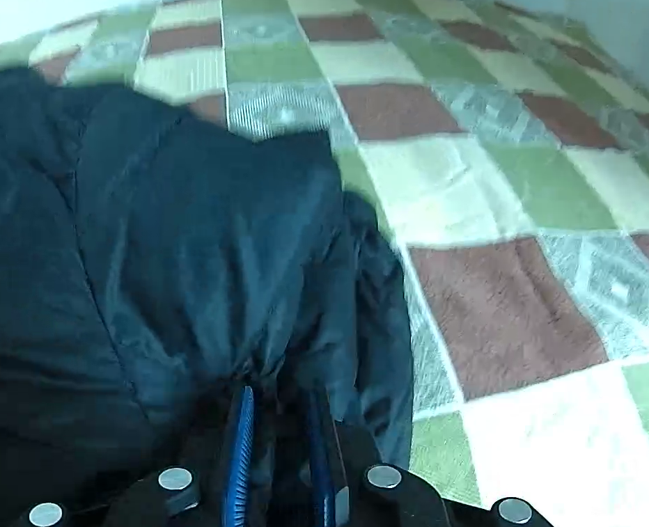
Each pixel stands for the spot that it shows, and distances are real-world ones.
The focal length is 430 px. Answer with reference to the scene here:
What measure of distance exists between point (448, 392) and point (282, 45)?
0.418 metres

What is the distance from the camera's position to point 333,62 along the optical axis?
1.381 ft

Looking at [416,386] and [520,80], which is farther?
[520,80]

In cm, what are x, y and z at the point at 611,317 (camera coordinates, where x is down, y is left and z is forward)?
(3.0, -18.1, 22.2)

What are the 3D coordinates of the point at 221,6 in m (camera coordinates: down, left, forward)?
(-0.388, 0.142, 0.542)

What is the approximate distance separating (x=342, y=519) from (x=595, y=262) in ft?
0.883

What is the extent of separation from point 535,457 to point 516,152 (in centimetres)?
25.4

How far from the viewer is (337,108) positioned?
14.17 inches

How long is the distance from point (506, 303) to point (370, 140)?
0.170 meters

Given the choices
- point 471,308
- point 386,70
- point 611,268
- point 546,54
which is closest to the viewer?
point 471,308

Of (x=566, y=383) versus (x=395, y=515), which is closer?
(x=395, y=515)

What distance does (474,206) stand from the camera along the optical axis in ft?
0.929

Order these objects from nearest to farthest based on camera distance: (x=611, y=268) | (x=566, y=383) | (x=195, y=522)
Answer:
(x=195, y=522), (x=566, y=383), (x=611, y=268)

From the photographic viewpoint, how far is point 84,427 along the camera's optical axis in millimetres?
96

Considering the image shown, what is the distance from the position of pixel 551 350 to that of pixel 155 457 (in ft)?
0.658

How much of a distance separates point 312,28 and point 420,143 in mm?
269

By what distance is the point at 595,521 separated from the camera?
0.143 meters

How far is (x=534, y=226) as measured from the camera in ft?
0.899

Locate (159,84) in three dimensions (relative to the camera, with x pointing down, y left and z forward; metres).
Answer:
(-0.188, 0.165, 0.389)

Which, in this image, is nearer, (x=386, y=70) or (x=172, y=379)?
(x=172, y=379)

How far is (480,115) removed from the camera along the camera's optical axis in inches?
14.38

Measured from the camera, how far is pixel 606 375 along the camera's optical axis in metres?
0.194

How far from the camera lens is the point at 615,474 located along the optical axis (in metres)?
0.157
